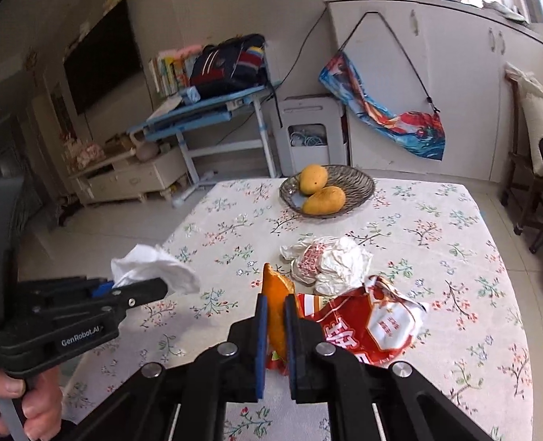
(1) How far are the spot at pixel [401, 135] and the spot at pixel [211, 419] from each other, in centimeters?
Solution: Approx. 117.2 cm.
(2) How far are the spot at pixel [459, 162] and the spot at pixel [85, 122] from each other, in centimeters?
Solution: Approx. 323.8 cm.
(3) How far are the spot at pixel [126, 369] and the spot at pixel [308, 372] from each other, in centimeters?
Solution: Approx. 24.8 cm.
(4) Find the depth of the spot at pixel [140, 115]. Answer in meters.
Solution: Approx. 1.699 m.
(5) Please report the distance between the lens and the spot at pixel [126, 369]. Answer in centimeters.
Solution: Approx. 19.8 cm.
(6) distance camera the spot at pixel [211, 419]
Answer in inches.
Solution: Approx. 1.7 in.
